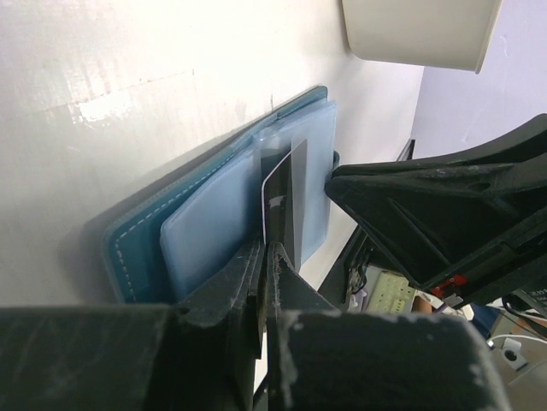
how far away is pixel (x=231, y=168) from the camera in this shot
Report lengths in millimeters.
120
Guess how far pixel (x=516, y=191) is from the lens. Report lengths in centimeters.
15.1
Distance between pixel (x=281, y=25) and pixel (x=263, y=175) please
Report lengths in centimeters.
6.4
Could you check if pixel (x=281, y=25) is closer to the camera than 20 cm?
yes
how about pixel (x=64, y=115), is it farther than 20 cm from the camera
no
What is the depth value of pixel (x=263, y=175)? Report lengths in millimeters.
141
